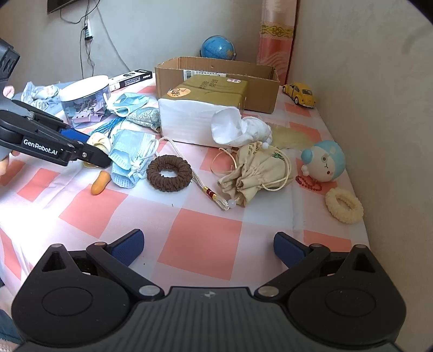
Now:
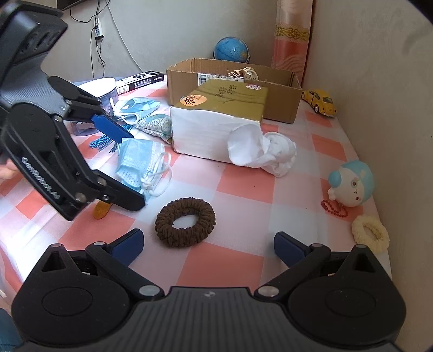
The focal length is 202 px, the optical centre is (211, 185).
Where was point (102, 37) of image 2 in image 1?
[91, 38]
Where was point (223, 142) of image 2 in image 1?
[206, 128]
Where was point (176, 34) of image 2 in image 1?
[164, 34]
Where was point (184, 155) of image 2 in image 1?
[171, 141]
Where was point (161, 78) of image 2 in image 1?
[150, 76]
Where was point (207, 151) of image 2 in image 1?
[192, 136]
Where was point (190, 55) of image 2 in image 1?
[177, 54]
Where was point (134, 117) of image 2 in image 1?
[126, 110]
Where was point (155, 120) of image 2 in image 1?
[145, 112]
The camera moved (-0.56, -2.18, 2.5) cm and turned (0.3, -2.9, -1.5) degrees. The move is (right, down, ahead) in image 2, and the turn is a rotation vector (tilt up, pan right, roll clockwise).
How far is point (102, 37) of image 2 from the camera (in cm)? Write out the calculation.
Same point in image 1: (91, 38)
Lens distortion: too large to triangulate
Depth by eye ≈ 110.6 cm
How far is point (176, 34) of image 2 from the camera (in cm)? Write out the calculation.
Same point in image 1: (164, 34)
Lens distortion: too large to triangulate
Depth by eye ≈ 106.2 cm
